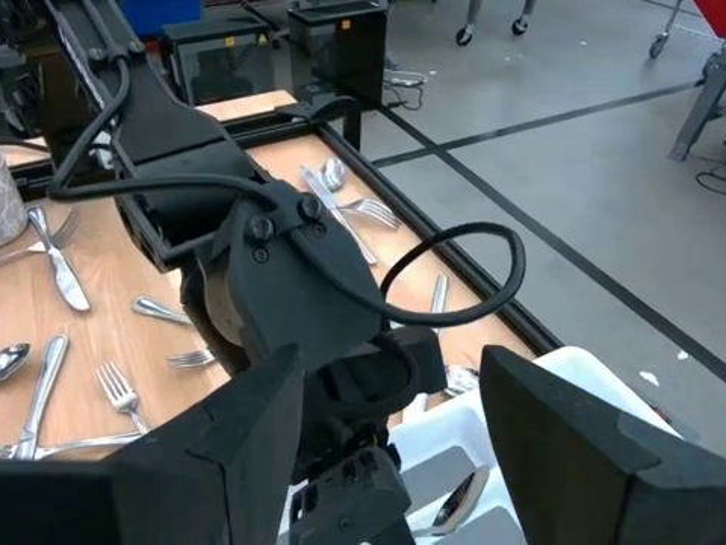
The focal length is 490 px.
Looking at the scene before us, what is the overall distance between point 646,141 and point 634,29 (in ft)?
7.202

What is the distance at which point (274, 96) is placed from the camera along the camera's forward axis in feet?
3.049

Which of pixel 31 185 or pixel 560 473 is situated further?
pixel 31 185

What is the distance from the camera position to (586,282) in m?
1.908

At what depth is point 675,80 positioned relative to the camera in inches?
137.33

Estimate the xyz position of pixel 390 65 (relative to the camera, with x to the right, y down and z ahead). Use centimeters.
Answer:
(19.7, -147.3, 351.5)

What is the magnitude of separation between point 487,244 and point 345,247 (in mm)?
1922

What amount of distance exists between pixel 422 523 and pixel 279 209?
27.0cm

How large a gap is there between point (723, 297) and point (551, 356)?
6.118 feet

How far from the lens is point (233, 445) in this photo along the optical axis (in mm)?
60

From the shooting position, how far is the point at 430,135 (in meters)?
2.761

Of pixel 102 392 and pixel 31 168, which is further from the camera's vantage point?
pixel 31 168

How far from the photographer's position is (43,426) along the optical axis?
41.4 cm

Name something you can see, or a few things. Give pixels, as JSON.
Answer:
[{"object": "spoon", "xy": [459, 497]}]

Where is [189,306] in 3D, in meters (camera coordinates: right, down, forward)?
(-0.095, 0.019, 0.265)

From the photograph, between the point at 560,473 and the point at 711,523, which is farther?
the point at 560,473

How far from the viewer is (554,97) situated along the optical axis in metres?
3.205

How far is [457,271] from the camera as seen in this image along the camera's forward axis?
583mm
